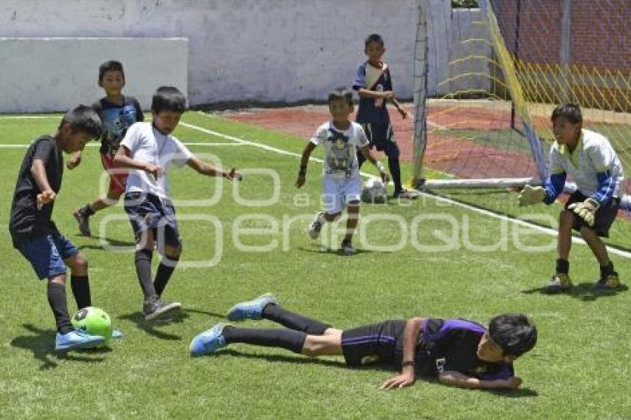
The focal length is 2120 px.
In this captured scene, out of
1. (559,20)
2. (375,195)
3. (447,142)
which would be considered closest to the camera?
(375,195)

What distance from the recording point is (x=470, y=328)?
455 inches

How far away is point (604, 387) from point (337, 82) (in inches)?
1585

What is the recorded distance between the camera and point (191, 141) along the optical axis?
117 feet

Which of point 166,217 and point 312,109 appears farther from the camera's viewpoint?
point 312,109

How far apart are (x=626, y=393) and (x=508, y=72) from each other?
1294cm

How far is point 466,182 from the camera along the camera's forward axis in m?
25.9

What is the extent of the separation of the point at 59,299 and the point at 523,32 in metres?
36.9

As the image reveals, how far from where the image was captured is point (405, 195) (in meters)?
25.1

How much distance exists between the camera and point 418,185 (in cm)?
2638

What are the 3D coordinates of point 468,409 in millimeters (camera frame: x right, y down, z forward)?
(792, 1033, 10962)

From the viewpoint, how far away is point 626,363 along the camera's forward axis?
1272 centimetres

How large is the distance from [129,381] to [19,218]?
1.79 metres

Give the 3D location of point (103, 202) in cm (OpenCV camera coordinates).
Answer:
(-206, -7, 2058)

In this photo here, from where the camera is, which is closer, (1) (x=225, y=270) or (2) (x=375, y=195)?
(1) (x=225, y=270)

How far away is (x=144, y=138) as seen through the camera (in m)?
15.0

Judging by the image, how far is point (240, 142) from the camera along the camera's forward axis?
35.7 m

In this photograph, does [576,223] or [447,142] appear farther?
[447,142]

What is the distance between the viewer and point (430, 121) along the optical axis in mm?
40908

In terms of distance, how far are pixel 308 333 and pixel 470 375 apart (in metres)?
1.40

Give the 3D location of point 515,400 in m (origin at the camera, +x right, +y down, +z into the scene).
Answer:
(1.06, 1.01, 11.28)

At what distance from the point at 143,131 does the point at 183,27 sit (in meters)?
33.9

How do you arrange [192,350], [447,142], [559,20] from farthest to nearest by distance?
[559,20] > [447,142] > [192,350]
